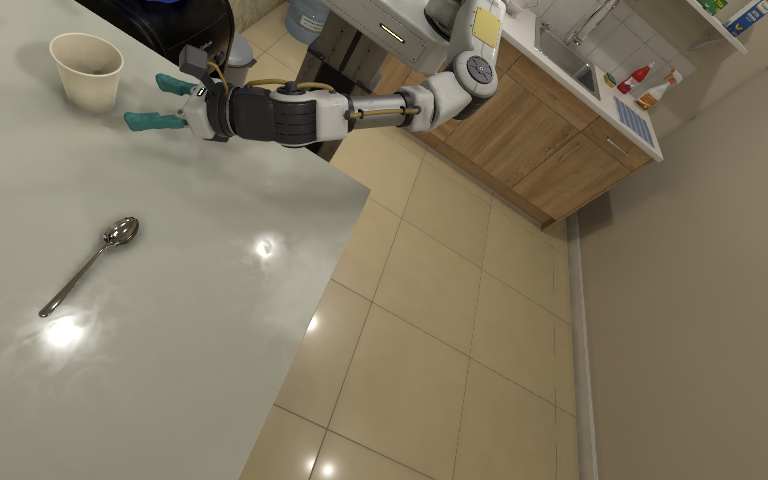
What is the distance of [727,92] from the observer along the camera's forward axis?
249.4cm

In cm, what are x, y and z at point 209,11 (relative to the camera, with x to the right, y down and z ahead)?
(-44.5, -58.3, 99.7)

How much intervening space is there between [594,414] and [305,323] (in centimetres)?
218.8

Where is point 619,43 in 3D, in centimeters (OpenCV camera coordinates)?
(148.0, -123.5, 245.7)

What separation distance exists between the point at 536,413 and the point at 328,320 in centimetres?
123.5

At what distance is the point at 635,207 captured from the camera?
8.746 ft

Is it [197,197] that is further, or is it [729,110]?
[729,110]

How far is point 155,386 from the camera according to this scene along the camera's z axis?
1.349 ft

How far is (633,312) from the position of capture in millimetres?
2245

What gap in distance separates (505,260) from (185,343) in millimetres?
2369

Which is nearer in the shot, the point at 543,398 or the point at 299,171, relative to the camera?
the point at 299,171

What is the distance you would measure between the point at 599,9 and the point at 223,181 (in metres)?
2.612

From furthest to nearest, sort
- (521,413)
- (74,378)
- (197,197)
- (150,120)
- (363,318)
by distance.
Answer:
(521,413)
(363,318)
(197,197)
(150,120)
(74,378)

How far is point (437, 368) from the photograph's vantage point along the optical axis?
6.226ft

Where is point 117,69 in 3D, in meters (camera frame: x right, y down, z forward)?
(-0.335, -0.214, 0.491)

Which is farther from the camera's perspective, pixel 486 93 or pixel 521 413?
pixel 521 413

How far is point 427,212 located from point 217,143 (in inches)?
75.00

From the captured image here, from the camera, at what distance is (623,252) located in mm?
2547

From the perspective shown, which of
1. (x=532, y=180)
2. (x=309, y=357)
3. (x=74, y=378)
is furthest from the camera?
(x=532, y=180)

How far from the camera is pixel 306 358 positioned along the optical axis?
1607 millimetres

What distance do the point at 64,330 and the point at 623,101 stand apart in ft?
9.653

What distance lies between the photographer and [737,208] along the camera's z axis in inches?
80.15

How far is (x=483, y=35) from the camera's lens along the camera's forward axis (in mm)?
668
